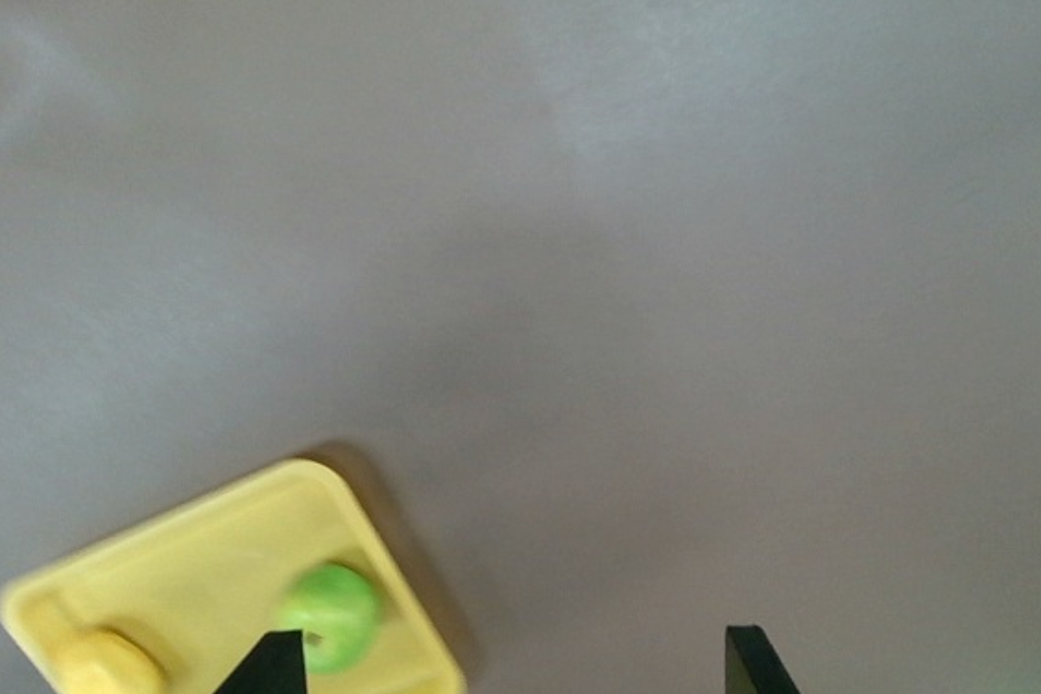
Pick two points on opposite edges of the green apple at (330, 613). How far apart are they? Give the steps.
Physical span ≈ 7.9 cm
Opposite edges: (305, 576), (361, 658)
Span in pixels = √((361 − 305)² + (658 − 576)²) = 99 px
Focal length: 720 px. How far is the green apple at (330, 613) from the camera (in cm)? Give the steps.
Depth = focal length × physical span / span in pixels = 720 × 7.9 / 99 = 57.5 cm
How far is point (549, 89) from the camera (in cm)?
49.7
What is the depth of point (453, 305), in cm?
54.4
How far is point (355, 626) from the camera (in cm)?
55.4
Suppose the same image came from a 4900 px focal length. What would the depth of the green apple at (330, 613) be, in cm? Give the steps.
Depth = focal length × physical span / span in pixels = 4900 × 7.9 / 99 = 391.0 cm
